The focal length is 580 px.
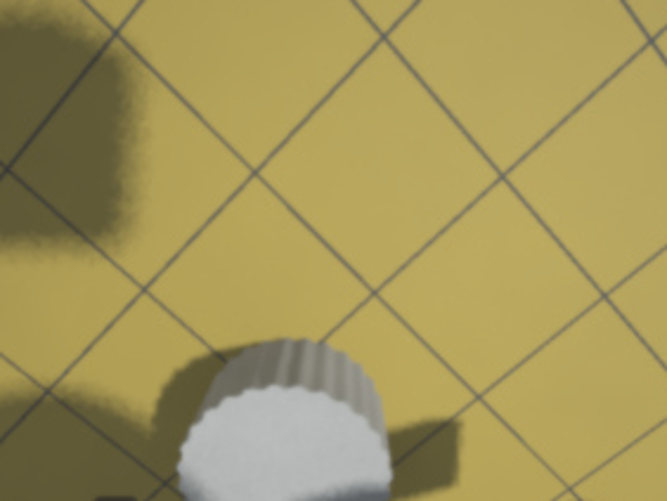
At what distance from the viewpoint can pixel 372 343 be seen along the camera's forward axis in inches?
5.40

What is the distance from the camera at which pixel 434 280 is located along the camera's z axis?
13.3 cm

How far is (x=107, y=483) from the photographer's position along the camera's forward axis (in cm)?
14.7

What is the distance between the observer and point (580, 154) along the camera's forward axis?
127 mm

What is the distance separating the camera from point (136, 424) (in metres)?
0.143

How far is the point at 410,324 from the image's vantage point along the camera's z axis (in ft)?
0.446

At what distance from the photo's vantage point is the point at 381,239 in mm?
132

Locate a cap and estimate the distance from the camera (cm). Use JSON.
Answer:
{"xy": [287, 454], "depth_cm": 11.5}

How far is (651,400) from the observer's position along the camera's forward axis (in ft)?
0.458
